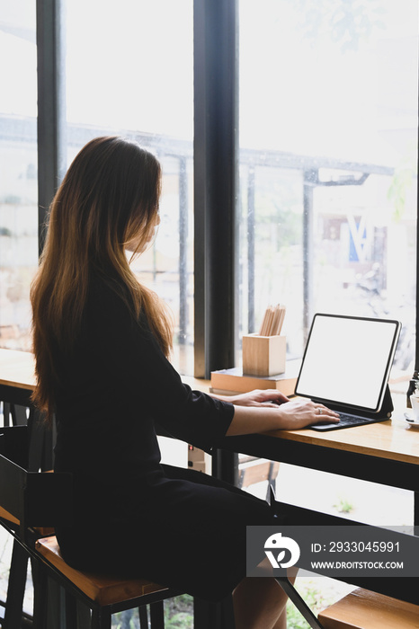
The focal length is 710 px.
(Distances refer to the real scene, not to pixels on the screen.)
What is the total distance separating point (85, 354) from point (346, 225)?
43.2 inches

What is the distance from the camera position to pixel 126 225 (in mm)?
1640

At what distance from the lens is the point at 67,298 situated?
1574mm

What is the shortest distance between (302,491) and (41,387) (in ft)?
3.54

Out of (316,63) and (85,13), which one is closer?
(316,63)

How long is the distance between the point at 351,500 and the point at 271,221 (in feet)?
3.21

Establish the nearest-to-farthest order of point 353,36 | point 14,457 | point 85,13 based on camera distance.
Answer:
point 14,457, point 353,36, point 85,13

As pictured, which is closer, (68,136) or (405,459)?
(405,459)

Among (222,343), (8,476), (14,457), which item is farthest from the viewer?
(222,343)

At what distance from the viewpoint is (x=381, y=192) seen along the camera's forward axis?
7.18 feet

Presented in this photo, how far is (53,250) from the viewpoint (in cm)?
167

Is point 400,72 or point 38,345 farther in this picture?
point 400,72

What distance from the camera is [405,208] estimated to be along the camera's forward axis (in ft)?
7.00

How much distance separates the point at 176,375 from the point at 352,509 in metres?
0.98

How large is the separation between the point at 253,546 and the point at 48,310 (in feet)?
2.30

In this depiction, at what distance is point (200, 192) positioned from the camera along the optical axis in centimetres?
261

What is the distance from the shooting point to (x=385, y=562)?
178 cm

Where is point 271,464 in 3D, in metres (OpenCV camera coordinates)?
(0.22, 0.52, 2.46)

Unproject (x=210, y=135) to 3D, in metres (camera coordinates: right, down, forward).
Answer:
(0.00, -0.66, 2.60)

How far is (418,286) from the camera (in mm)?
2086

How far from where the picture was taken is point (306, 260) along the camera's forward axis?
2422 millimetres

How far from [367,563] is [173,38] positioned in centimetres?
207

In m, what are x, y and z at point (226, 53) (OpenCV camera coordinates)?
(0.06, -0.95, 2.58)
